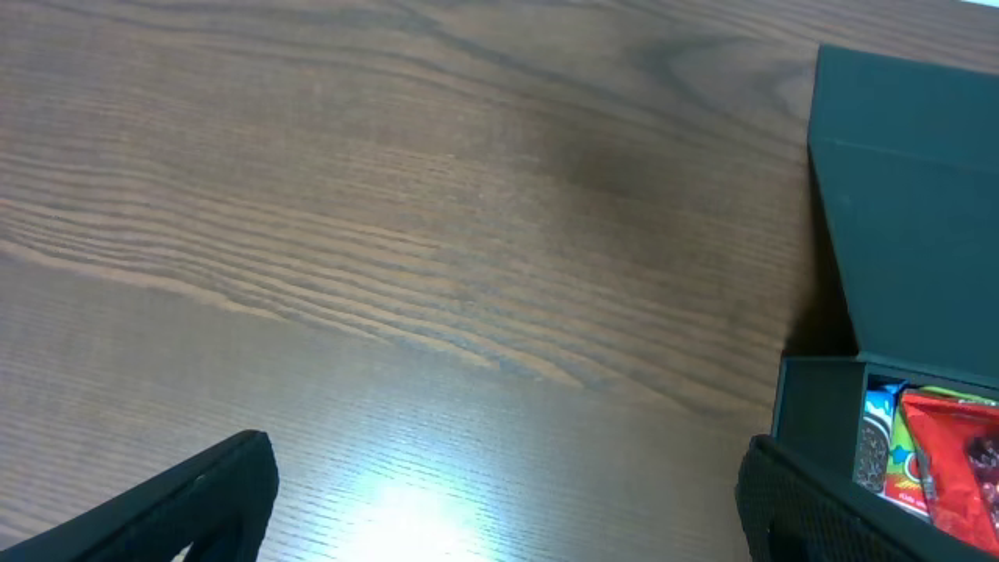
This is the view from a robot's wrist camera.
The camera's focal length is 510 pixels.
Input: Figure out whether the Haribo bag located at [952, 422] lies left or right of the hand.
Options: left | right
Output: right
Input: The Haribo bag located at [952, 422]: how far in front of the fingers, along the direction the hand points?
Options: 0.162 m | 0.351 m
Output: 0.162 m
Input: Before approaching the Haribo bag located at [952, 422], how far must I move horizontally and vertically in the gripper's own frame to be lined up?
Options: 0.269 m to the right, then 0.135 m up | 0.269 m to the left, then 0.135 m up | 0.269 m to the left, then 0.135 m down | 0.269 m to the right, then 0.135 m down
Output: 0.269 m to the right, then 0.135 m down
